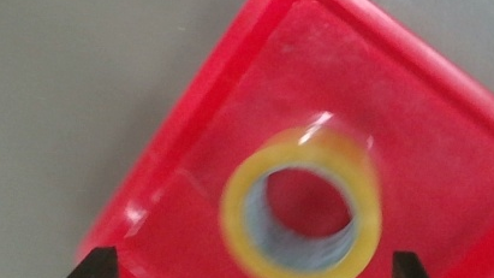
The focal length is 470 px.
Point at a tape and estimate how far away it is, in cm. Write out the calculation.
Position in the image: (291, 264)
Endpoints: (220, 211), (380, 211)
Size in the image = 380 - 220 = 160 px
Real size ≈ 11.3 cm
Depth = focal length * real size / size in the image = 470 * 11.3 / 160 = 33.2 cm
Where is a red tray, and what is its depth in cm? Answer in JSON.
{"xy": [481, 193], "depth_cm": 34.0}
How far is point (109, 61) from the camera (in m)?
0.392
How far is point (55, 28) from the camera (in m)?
0.397
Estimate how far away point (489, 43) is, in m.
0.324
